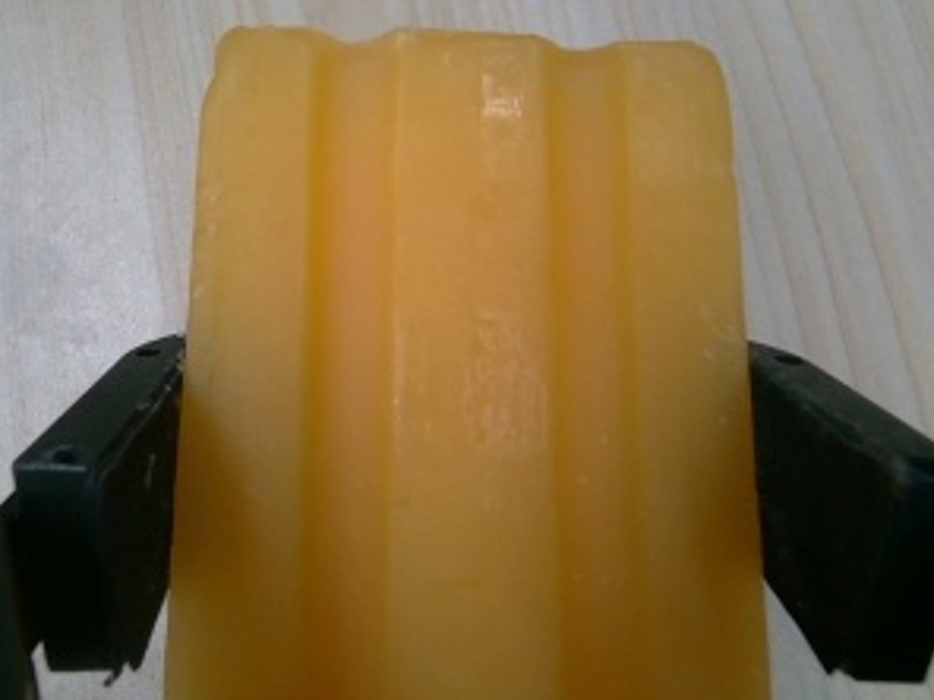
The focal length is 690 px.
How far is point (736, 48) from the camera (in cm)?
18.9
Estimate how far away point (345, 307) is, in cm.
8.5
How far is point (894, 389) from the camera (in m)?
0.174
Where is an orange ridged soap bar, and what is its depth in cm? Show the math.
Location: (468, 528)
Edges: (187, 364), (743, 364)
Apparent size = 743 - 187 = 556 px
Real size ≈ 6.8 cm
Distance = focal length × real size / apparent size = 690 × 6.8 / 556 = 8.4 cm
